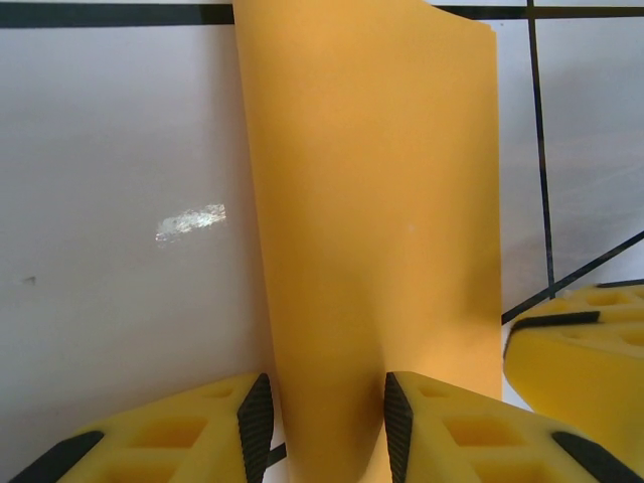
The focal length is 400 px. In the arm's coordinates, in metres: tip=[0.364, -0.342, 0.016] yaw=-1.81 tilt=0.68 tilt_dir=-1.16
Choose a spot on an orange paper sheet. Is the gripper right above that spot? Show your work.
Orange paper sheet: pixel (369, 95)
Going straight down, the gripper lands at: (326, 388)
Offset right in the picture ≈ 0.010 m
Offset up in the picture ≈ 0.068 m
Picture right, in the arm's axes = (cos(yaw), sin(yaw)) = (cos(-1.81), sin(-1.81)) = (-0.237, -0.972)
Picture up, in the arm's axes = (-sin(yaw), cos(yaw)) = (0.972, -0.237)
Move = offset right × picture right + offset up × picture up = 0.010 × (-0.237, -0.972) + 0.068 × (0.972, -0.237) = (0.064, -0.026) m
Target = tip + move = (0.364, -0.342) + (0.064, -0.026) = (0.428, -0.368) m
Distance to move = √(0.064² + (-0.026)²) = 0.069 m
Lined up (within 0.02 m)? 0.069 ≥ 0.02, so no
